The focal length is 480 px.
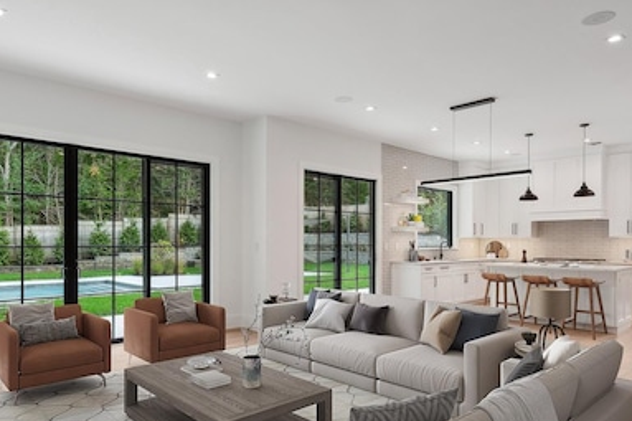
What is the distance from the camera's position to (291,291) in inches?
270

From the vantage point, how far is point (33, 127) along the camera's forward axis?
5158 mm

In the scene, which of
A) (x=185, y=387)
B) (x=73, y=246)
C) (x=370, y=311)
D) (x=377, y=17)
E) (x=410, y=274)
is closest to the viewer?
(x=185, y=387)

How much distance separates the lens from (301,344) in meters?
4.45

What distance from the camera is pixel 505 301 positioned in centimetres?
796

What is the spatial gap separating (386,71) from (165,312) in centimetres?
334

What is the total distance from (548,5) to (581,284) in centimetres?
457

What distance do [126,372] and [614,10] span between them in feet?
14.6

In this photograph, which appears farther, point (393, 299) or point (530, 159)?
point (530, 159)

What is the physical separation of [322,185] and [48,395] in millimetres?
4837

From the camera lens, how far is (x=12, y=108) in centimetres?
504

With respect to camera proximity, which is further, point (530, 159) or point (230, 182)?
point (530, 159)

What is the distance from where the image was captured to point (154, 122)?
242 inches

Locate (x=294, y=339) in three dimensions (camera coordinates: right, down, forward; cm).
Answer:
(-21, 124, 453)

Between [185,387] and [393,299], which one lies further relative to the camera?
[393,299]

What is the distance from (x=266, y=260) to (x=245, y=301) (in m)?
0.75

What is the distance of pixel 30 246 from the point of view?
5143mm

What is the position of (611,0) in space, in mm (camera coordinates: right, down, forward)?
(2082, -1465, 3507)

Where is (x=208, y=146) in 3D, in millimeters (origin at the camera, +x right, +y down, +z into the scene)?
(-1468, -862, 6665)

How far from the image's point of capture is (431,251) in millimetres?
9773

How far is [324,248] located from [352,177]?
1.29m

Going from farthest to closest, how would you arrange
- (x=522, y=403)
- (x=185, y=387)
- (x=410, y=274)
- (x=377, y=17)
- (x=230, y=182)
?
(x=410, y=274) → (x=230, y=182) → (x=377, y=17) → (x=185, y=387) → (x=522, y=403)

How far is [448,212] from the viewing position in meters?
10.6
